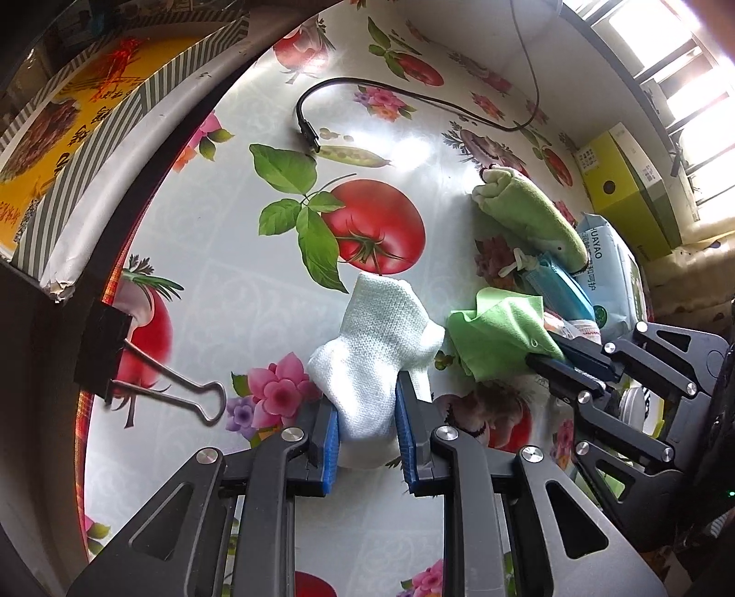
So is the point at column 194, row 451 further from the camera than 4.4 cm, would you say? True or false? True.
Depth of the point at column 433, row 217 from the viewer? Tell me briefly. 18.8 cm or so.
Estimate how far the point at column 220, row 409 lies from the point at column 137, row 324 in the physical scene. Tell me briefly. I get 6.4 cm.
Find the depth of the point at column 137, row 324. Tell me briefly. 11.2 cm, roughly.
